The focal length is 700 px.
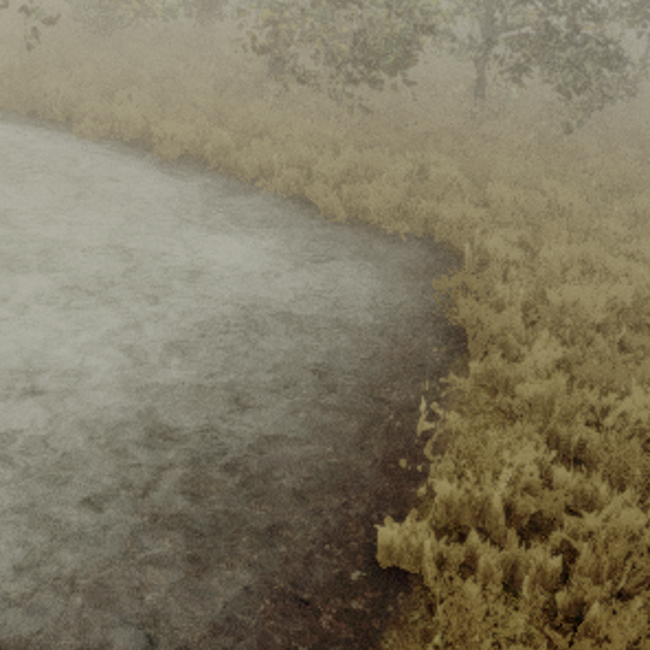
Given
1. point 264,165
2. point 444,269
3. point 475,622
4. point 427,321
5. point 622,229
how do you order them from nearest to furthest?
point 475,622 → point 427,321 → point 444,269 → point 622,229 → point 264,165

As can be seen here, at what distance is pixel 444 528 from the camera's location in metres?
5.37

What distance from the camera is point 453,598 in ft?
14.5

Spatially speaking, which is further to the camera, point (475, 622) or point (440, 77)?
point (440, 77)

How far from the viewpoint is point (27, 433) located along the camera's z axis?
19.5ft

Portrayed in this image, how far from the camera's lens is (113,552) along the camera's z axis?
5043 millimetres

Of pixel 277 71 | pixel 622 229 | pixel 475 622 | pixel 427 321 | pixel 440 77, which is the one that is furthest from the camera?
pixel 440 77

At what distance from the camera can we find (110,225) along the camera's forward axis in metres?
9.41

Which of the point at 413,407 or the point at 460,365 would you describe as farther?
the point at 460,365

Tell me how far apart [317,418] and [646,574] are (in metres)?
2.79

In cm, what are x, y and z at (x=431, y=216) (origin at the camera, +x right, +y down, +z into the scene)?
(160, -165, 1021)

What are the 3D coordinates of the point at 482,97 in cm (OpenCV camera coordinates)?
(386, -559, 1621)

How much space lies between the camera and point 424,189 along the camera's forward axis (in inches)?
422

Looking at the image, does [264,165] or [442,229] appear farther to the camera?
[264,165]

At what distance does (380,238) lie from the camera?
32.1 feet

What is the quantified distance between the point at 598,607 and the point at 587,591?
0.87 ft

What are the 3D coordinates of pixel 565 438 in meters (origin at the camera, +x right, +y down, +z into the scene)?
(2.06, 0.91, 6.08)

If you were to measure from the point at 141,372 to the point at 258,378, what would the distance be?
102 cm

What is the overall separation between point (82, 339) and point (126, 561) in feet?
8.97

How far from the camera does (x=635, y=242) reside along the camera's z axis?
988 centimetres

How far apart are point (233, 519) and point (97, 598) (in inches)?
37.5

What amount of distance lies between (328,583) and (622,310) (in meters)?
5.13

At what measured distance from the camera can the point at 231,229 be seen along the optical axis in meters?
9.61
